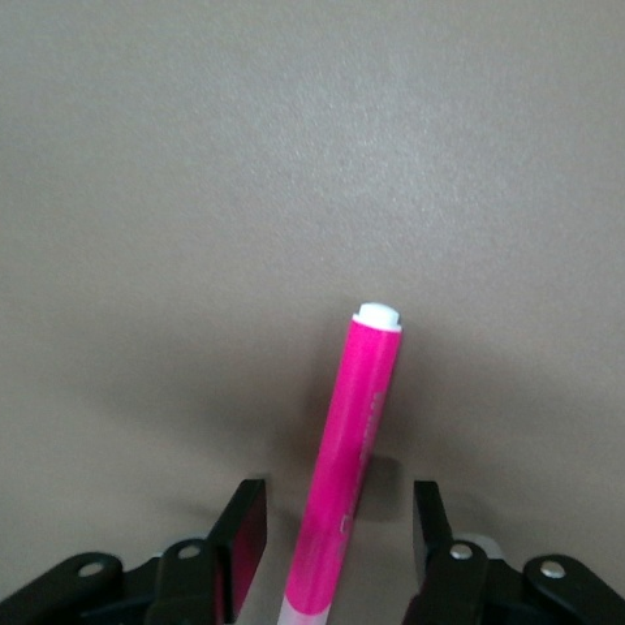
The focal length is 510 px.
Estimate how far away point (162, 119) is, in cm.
14.6
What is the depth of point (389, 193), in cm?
14.8
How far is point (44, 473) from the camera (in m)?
0.16
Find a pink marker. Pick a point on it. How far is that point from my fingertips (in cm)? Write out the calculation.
Where the fingertips would meet: pixel (338, 508), depth ≈ 16.4 cm
Pink marker: pixel (373, 341), depth ≈ 13.7 cm
Ahead = object depth - fingertip depth = 13.7 - 16.4 = -2.7 cm
Right of the fingertips ≈ 1.1 cm
Down from the fingertips ≈ -5.6 cm
Straight-line distance = √(ahead² + right² + down²) = √((-2.7)² + 1.1² + (-5.6)²) = 6.3 cm
